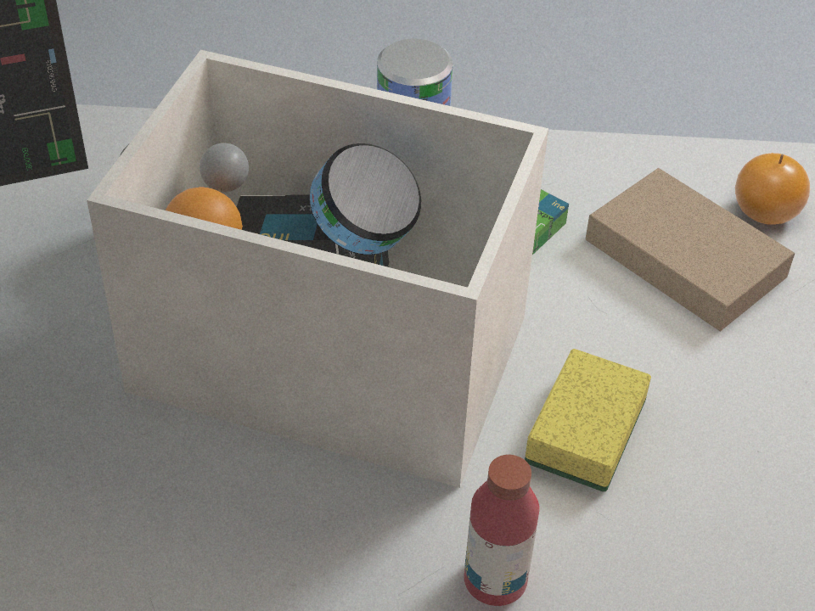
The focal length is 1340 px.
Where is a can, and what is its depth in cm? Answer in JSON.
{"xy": [365, 198], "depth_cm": 103.9}
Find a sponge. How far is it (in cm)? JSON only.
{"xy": [587, 419], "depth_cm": 109.4}
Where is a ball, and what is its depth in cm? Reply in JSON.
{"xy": [224, 167], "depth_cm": 106.9}
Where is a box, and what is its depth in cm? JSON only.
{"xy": [689, 248], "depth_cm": 123.7}
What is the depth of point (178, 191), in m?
1.123
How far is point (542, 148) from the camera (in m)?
1.050
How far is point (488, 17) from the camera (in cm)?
277.8
